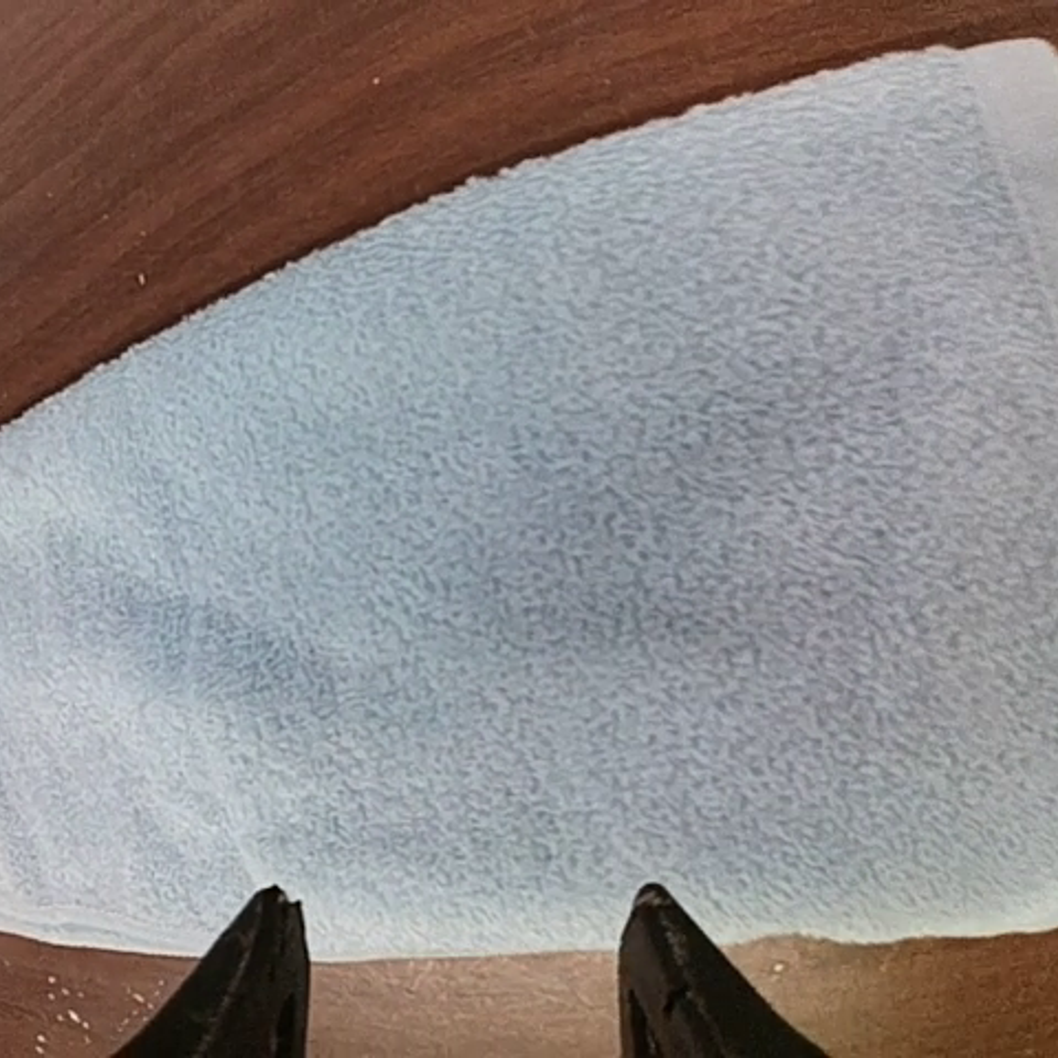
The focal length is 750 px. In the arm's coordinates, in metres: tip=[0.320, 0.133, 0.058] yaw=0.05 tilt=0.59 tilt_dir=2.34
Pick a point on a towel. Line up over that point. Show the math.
Towel: at (653, 512)
Where the gripper would land: (559, 811)
Offset right in the image ≈ 0.018 m
Offset up in the image ≈ 0.057 m
Image right, in the arm's axes = (cos(yaw), sin(yaw)) = (cos(0.05), sin(0.05)) = (0.999, 0.050)
Image up, in the arm's axes = (-sin(yaw), cos(yaw)) = (-0.050, 0.999)
Move = offset right · image right + offset up · image up = 0.018 · (0.999, 0.050) + 0.057 · (-0.050, 0.999) = (0.015, 0.058) m
Goal = tip + move = (0.320, 0.133) + (0.015, 0.058) = (0.335, 0.191) m
Distance to move = √(0.015² + 0.058²) = 0.060 m
Already lined up (within 0.02 m)? 0.060 ≥ 0.02, so no
